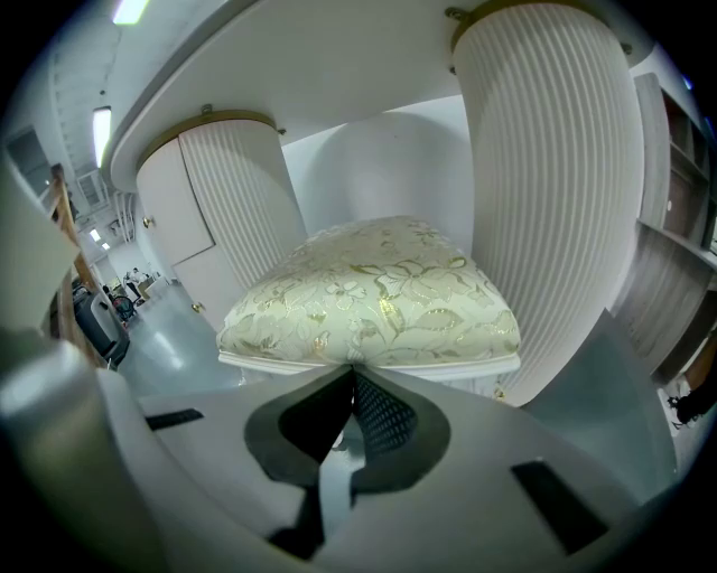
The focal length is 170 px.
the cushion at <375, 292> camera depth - 124 mm.
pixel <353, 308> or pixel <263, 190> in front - Pixel <353, 308>.
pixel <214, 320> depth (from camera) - 340 mm.
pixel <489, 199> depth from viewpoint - 205 mm.
